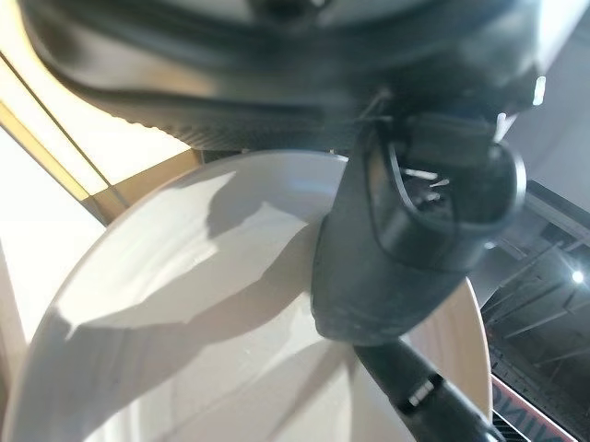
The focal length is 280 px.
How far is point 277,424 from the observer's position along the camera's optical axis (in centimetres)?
11.4

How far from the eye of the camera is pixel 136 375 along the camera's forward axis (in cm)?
8.7

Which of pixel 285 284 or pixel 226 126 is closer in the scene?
pixel 226 126

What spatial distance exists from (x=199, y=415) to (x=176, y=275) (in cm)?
5.1

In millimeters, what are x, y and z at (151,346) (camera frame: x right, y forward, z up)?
(-50, 91, -36)

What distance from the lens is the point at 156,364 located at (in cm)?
9.4

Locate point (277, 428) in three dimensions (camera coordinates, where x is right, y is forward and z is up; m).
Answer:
(-0.011, 0.113, -0.078)

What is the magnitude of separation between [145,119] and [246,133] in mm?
21

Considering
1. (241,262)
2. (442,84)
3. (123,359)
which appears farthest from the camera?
(241,262)

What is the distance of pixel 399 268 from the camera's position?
2.07 inches

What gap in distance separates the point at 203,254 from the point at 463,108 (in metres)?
0.092

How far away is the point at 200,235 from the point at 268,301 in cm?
3.8

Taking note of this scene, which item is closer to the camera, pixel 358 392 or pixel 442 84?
pixel 442 84

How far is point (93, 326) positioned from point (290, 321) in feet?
0.236

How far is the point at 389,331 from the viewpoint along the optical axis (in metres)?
0.069

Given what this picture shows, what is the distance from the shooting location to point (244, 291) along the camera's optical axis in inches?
4.40

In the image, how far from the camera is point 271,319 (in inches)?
4.57

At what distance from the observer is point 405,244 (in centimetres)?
4.8

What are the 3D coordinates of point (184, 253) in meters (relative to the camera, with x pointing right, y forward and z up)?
(-0.045, 0.104, -0.007)

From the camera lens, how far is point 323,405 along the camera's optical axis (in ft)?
0.395

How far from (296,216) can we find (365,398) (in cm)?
8.7

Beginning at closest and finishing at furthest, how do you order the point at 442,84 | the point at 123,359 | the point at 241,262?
the point at 442,84 → the point at 123,359 → the point at 241,262
